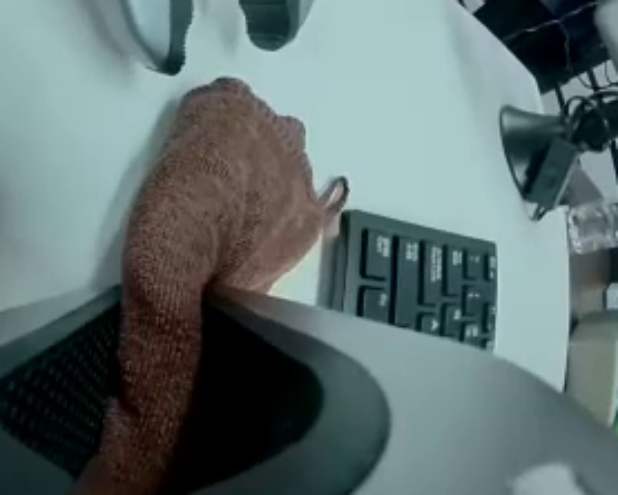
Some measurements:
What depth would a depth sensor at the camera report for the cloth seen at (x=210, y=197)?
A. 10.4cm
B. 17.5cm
A. 10.4cm
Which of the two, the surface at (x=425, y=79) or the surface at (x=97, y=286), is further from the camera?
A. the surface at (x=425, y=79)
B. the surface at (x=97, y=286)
A. the surface at (x=425, y=79)
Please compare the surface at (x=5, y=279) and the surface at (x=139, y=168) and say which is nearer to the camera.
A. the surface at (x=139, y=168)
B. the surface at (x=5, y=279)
B. the surface at (x=5, y=279)
